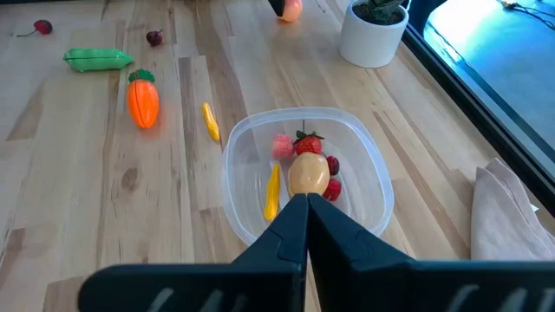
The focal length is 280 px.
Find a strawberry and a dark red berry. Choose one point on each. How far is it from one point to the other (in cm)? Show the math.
Strawberry: pixel (307, 143), depth ≈ 33.3 cm
Dark red berry: pixel (154, 35), depth ≈ 47.3 cm
Difference across the image ≈ 31.1 cm
Depth difference = 47.3 - 33.3 = 14.0 cm
Total distance = √(difference across the image² + depth difference²) = √(31.1² + 14.0²) = 34.1 cm
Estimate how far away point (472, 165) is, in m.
0.386
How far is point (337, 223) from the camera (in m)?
0.079
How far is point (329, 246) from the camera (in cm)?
7.3
